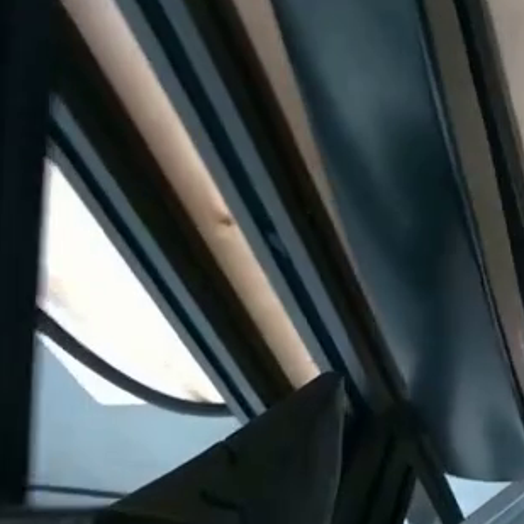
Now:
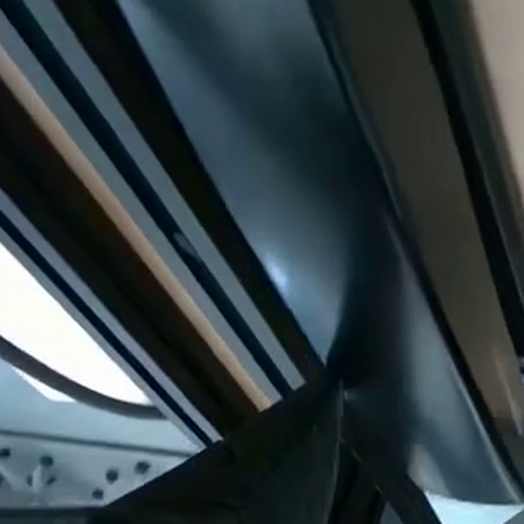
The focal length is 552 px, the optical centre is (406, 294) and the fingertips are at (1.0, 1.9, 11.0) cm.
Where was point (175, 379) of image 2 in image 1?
[243, 368]
